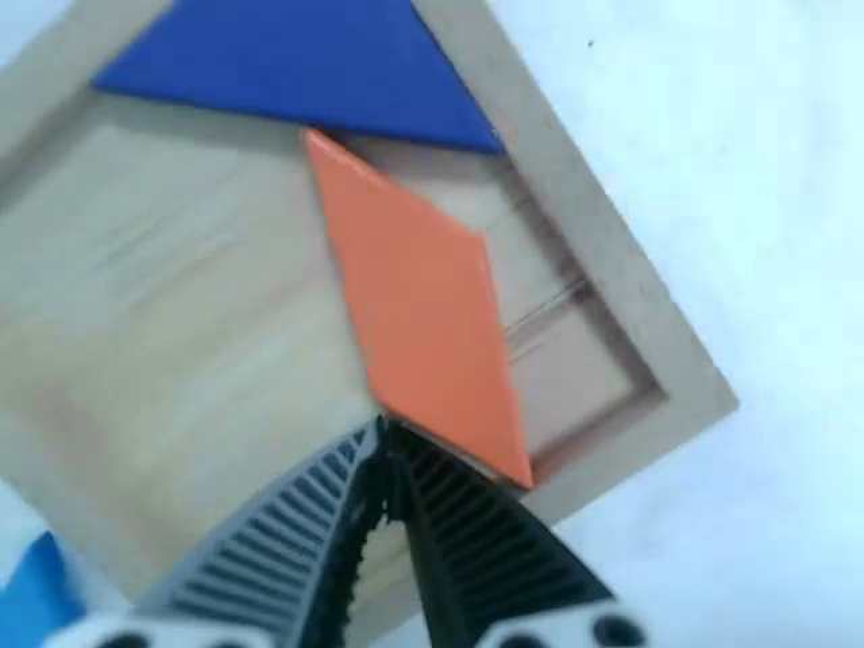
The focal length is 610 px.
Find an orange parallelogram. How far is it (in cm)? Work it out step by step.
Location: (425, 339)
Opposite edges: (353, 325), (494, 290)
Apparent size = √((494 - 353)² + (325 - 290)²) = 145 px
Physical size ≈ 2.6 cm
Distance from the camera = focal length · physical size / apparent size = 610 · 2.6 / 145 = 10.9 cm
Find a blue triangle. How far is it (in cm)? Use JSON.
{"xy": [290, 69], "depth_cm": 9.3}
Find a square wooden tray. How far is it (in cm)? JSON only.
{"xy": [610, 258], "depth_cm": 10.3}
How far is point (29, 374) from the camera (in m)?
0.113
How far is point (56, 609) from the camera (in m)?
0.122
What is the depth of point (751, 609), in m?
0.127
